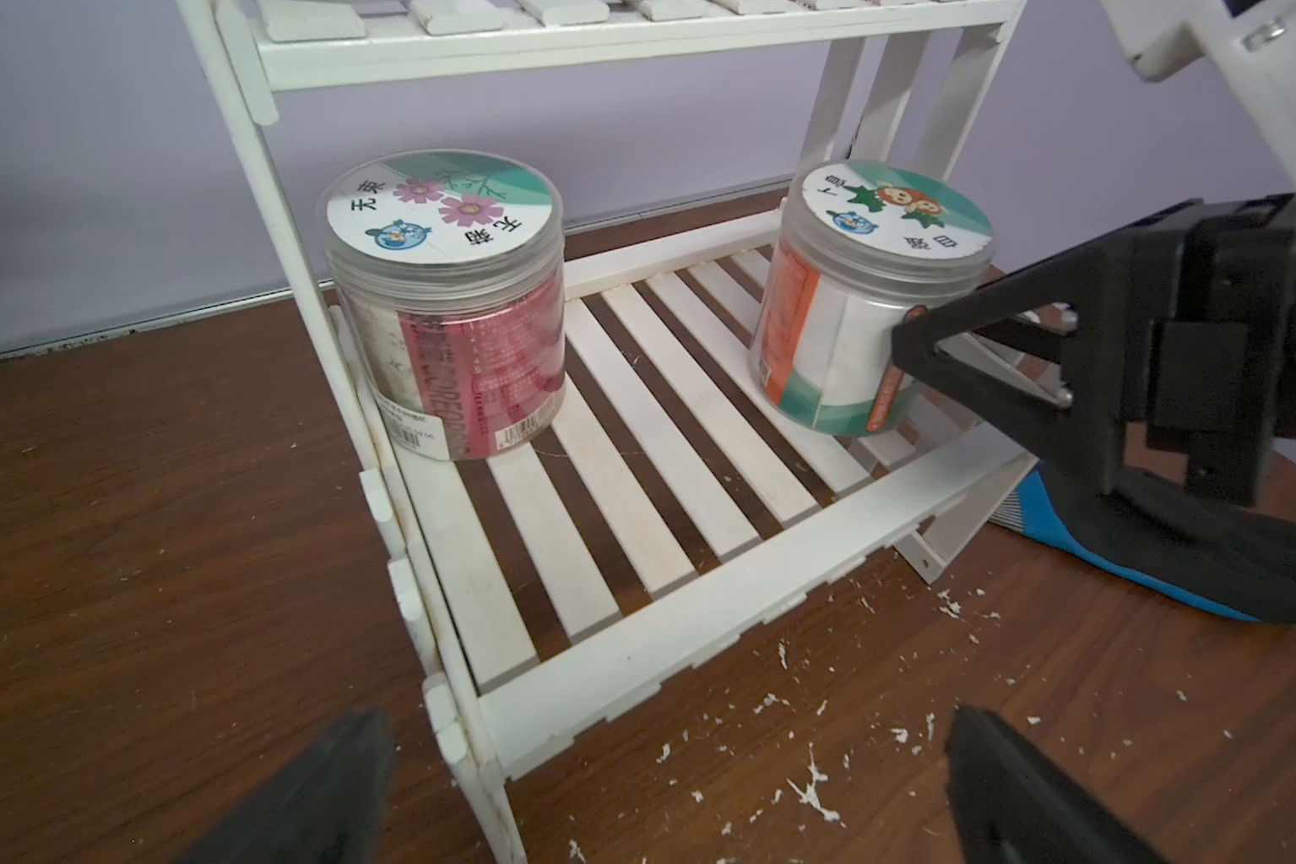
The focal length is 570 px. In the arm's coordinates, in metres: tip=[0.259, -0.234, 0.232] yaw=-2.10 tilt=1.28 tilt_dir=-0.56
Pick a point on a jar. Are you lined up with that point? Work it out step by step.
Jar: pixel (442, 225)
Where the gripper would land if lowered straight down: below the image
Gap right in the image: about -0.071 m
Gap up in the image: about 0.141 m
Image right, in the arm's axes = (cos(yaw), sin(yaw)) = (cos(-2.10), sin(-2.10)) = (-0.505, -0.863)
Image up, in the arm's axes = (-sin(yaw), cos(yaw)) = (0.863, -0.505)
Move = gap right * image right + gap up * image up = -0.071 * (-0.505, -0.863) + 0.141 * (0.863, -0.505) = (0.158, -0.010) m
Target = tip + move = (0.259, -0.234) + (0.158, -0.010) = (0.417, -0.244) m
Length of the move = sqrt(0.158^2 + (-0.010)^2) = 0.158 m
Lined up (within 0.02 m)? 0.158 >= 0.02, so no
